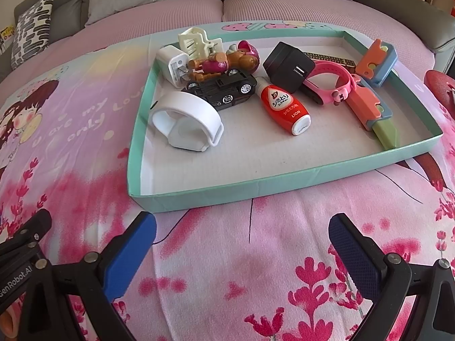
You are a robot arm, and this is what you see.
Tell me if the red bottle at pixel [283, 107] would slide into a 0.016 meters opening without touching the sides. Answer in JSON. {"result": false}
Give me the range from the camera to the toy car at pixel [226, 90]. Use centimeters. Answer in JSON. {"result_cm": 18.6}
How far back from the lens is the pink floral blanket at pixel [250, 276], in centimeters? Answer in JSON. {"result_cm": 11.4}
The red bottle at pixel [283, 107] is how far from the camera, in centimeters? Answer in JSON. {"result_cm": 17.5}
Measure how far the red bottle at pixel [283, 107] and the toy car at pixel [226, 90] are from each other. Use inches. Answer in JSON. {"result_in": 2.1}
